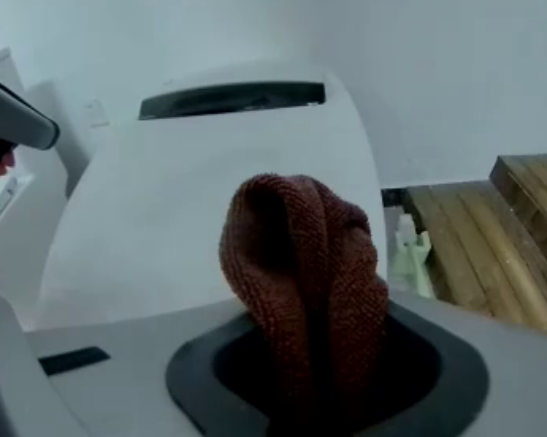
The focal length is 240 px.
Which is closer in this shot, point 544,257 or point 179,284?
point 179,284

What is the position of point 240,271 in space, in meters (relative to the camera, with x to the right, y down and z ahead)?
(-0.011, 0.017, 0.079)

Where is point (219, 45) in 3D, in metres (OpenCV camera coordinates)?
(-0.140, -0.373, 0.453)

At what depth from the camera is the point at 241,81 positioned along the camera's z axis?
0.321 m

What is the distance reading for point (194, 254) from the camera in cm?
22.7

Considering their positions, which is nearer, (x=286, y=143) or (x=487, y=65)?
(x=286, y=143)

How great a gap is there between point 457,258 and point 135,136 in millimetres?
743

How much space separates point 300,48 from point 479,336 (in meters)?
0.556

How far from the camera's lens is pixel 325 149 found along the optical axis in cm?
26.1

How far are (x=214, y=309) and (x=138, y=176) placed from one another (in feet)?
0.841

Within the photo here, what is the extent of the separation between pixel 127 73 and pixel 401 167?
2.707 ft

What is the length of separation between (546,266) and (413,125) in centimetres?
57.2

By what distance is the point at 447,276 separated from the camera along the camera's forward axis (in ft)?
1.652

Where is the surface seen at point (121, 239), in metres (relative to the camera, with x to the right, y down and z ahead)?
(-0.160, 0.027, 0.249)

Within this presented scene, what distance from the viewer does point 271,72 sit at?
1.156 ft

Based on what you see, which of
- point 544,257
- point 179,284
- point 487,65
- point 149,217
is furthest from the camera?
point 544,257

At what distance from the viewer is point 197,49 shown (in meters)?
0.467

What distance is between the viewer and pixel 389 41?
1.262 ft

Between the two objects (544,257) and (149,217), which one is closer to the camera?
(149,217)

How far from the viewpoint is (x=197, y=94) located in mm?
333

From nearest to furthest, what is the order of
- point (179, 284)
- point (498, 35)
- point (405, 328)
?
point (405, 328) → point (179, 284) → point (498, 35)

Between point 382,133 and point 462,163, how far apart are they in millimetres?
324

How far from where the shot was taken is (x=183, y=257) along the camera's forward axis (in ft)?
0.746
